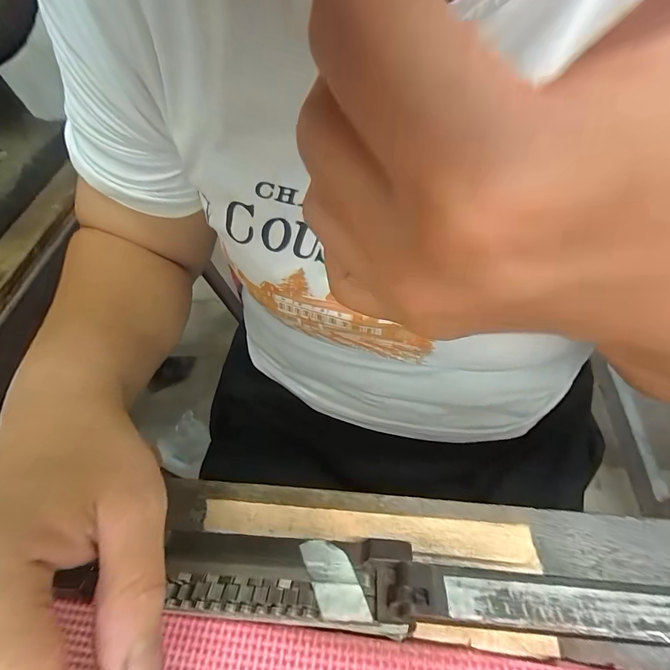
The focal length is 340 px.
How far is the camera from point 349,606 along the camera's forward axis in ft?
0.499

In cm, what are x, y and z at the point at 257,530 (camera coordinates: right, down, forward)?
(-4.4, 11.0, 19.3)

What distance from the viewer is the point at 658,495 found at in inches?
24.87

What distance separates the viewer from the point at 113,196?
23.4cm

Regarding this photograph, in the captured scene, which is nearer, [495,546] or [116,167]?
[495,546]

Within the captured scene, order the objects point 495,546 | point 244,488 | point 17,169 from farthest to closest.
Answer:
point 17,169 > point 244,488 > point 495,546

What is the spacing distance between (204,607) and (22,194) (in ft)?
1.505

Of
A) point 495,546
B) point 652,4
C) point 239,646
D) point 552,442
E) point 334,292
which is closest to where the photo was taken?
point 652,4

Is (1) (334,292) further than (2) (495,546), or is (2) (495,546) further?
(2) (495,546)

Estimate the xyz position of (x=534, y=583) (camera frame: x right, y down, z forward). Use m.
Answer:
(0.088, 0.110, 0.152)

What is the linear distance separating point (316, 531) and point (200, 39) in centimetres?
25.0

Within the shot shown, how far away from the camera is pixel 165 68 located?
0.169 meters

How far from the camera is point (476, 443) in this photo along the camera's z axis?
32.2 cm

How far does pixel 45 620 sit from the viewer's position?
0.096 meters

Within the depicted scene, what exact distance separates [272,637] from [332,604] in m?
0.032

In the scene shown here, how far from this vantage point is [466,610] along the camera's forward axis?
5.68 inches

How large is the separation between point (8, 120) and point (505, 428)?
2.080 ft

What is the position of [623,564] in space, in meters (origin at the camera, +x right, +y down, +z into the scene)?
(0.140, 0.112, 0.167)

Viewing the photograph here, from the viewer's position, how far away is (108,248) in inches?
10.25

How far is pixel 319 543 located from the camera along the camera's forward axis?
172mm

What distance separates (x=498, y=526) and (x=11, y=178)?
0.555 meters

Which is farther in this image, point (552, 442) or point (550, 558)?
point (552, 442)

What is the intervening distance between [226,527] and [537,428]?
285mm
